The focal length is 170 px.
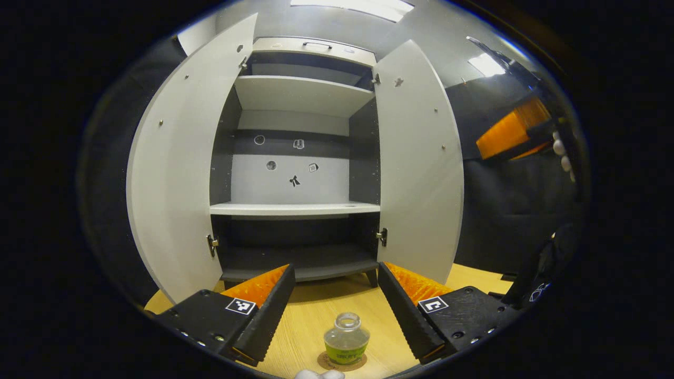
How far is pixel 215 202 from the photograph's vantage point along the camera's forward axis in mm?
369

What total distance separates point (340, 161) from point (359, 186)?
17.3cm

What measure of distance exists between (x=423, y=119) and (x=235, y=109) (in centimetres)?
57.2

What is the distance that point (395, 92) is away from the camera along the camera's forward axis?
0.366 meters

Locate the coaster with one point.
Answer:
(346, 367)

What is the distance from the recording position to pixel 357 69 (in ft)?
1.564

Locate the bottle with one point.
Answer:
(346, 338)

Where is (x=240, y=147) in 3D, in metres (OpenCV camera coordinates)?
(-0.364, -0.190, 0.545)

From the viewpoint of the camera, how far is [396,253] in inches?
14.77

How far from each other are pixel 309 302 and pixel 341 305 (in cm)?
9.3

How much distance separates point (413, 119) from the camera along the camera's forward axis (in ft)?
1.059

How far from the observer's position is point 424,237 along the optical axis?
30.2cm

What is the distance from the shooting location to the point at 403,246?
0.357 meters

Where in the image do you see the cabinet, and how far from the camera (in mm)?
(295,210), 354 mm

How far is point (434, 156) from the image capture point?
0.919 ft

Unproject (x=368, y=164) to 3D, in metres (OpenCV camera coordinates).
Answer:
(0.106, -0.102, 0.543)

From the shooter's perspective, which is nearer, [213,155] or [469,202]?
[213,155]

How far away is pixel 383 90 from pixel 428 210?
42.0cm

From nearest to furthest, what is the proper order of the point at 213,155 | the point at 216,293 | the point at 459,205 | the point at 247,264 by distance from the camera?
the point at 216,293 < the point at 459,205 < the point at 213,155 < the point at 247,264

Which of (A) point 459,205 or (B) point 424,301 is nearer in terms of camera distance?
(B) point 424,301
